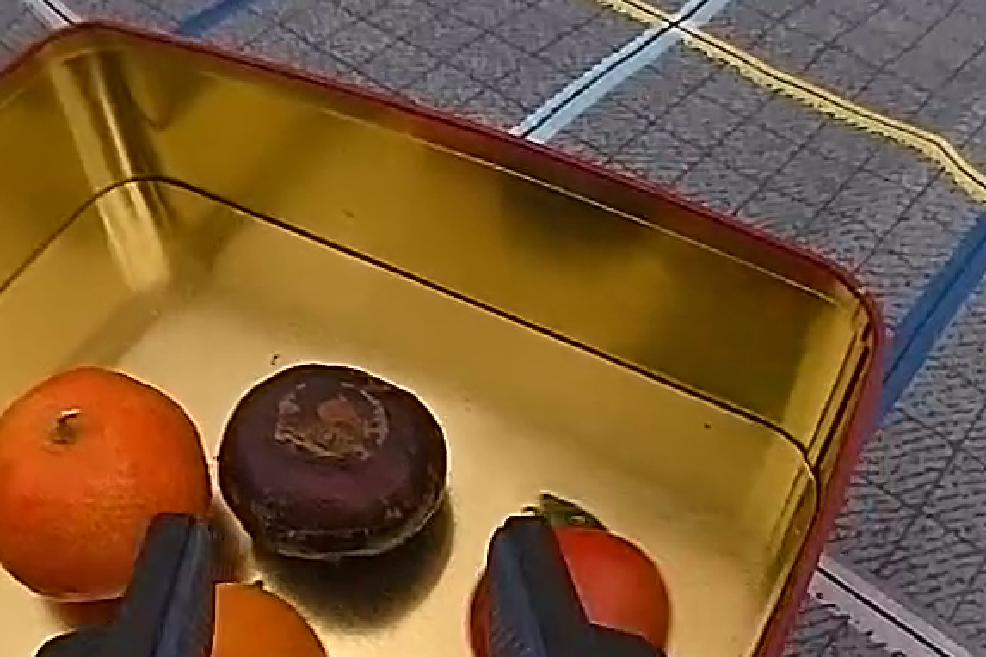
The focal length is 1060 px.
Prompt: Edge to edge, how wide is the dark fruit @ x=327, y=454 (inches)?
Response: 1.5 inches

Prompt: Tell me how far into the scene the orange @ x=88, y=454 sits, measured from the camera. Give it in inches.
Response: 6.5 inches

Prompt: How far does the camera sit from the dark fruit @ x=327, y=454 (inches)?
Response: 6.7 inches

